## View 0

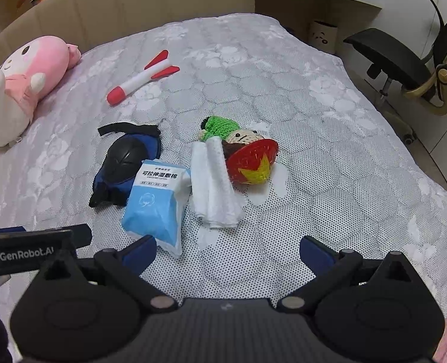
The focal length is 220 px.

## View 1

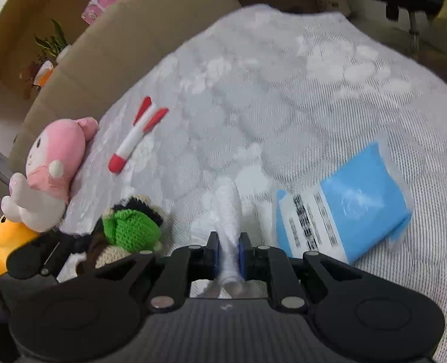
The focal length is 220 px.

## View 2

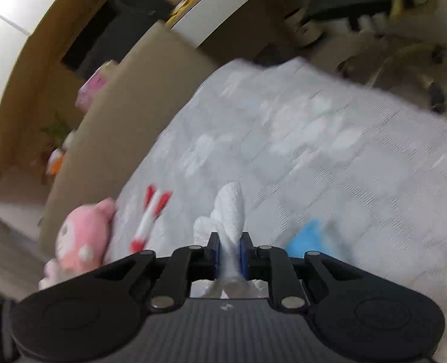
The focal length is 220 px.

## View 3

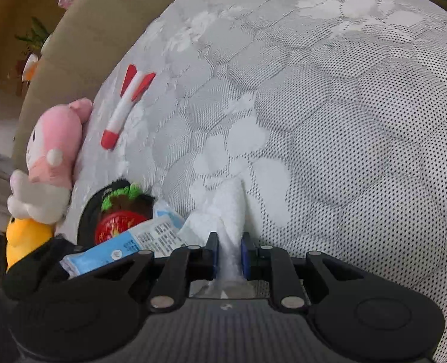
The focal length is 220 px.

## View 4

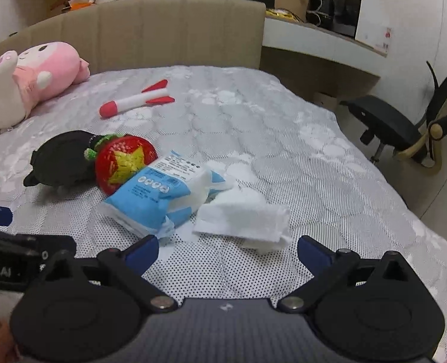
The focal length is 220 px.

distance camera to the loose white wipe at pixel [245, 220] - 20.1 cm
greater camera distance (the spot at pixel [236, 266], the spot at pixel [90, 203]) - the spot at pixel [90, 203]
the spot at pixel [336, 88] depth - 158.2 cm
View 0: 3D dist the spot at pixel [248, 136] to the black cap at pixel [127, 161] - 17.4 cm
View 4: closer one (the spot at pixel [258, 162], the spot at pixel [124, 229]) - the spot at pixel [124, 229]
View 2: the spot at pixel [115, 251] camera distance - 66.9 cm
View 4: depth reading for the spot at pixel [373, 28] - 96.8 cm
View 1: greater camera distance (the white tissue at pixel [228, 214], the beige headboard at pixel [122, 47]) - the beige headboard
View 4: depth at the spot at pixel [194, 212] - 24.1 cm
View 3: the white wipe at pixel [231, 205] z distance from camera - 15.2 cm
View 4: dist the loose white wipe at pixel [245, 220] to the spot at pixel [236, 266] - 4.5 cm
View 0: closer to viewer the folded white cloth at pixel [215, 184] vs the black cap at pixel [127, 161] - the folded white cloth
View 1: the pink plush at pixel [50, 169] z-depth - 49.4 cm
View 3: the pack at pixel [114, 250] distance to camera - 14.2 cm
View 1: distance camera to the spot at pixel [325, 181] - 13.7 cm
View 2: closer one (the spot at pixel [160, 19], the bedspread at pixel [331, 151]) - the bedspread at pixel [331, 151]
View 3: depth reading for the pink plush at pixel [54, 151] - 48.6 cm
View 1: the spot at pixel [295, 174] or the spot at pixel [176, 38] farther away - the spot at pixel [176, 38]
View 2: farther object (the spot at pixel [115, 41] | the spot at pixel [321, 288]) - the spot at pixel [115, 41]
